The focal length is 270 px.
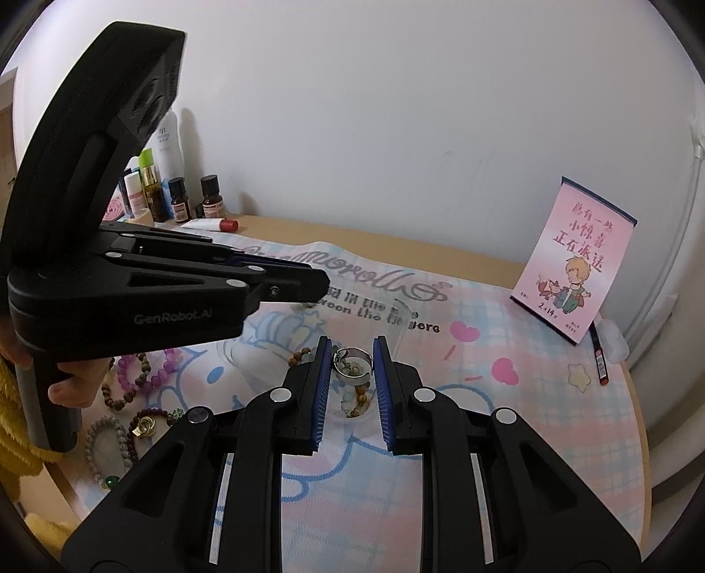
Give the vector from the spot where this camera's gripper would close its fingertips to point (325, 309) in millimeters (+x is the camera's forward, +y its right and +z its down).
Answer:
(138, -27, -6)

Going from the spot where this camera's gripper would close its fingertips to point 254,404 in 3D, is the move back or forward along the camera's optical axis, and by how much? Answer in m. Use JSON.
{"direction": "back", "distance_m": 0.059}

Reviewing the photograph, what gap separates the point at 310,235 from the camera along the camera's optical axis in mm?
397

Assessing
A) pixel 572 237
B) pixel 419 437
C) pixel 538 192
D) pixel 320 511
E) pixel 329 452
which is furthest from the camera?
pixel 538 192

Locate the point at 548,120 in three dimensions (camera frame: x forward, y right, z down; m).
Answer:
(0.245, 0.266, -0.214)

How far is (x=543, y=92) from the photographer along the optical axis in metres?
0.23

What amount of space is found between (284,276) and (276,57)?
379 mm

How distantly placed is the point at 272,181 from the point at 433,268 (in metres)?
0.29

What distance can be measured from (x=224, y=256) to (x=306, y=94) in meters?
0.32

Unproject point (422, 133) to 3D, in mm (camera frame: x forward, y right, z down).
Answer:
(318, 96, -196)

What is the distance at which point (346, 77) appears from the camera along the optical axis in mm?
297

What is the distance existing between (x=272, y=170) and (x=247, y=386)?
346mm

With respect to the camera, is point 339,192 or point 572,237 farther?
point 339,192

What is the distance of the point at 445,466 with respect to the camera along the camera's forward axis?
50 mm

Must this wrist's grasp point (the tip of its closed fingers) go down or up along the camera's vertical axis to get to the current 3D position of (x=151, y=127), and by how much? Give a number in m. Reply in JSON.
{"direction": "up", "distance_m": 0.111}

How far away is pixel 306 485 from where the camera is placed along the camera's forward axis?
0.14 m

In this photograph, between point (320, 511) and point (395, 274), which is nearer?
point (320, 511)

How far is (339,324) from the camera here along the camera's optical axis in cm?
25.6

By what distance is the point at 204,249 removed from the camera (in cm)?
12.8

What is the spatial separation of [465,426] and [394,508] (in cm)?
12.0

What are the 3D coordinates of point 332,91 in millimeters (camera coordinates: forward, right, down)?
(314, -27, -263)

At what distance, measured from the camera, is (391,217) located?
1.319ft

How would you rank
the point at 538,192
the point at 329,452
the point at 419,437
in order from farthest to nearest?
1. the point at 538,192
2. the point at 329,452
3. the point at 419,437

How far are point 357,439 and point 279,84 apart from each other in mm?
448

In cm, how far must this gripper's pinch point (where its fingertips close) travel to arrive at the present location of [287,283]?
4.7

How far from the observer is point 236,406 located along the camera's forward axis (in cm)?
17.3

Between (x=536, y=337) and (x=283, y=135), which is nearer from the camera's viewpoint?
(x=536, y=337)
